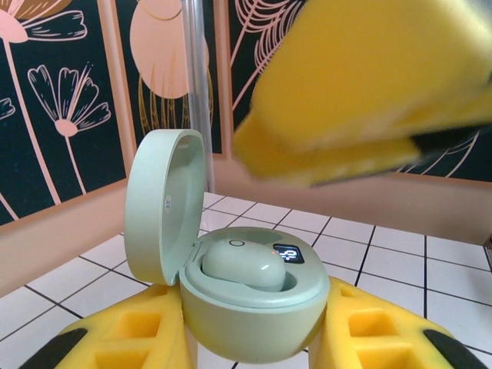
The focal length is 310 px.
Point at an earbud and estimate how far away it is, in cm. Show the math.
Position in the image: (247, 263)
Opposite edges: (206, 253), (285, 273)
Apparent span = sqrt((285 - 206)**2 + (273 - 253)**2) = 81 px
Actual span ~ 2.0 cm
Distance = focal length * actual span / apparent span = 310 * 2.0 / 81 = 7.7 cm
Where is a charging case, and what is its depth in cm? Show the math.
Position in the image: (247, 324)
Opposite edges: (131, 168), (305, 346)
Apparent span = sqrt((305 - 131)**2 + (346 - 168)**2) = 249 px
Actual span ~ 5.5 cm
Distance = focal length * actual span / apparent span = 310 * 5.5 / 249 = 6.8 cm
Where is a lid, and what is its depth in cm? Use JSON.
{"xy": [156, 184], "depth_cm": 6.1}
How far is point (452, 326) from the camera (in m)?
0.41
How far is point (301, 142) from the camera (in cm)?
6.2
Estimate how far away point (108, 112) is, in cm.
63.3
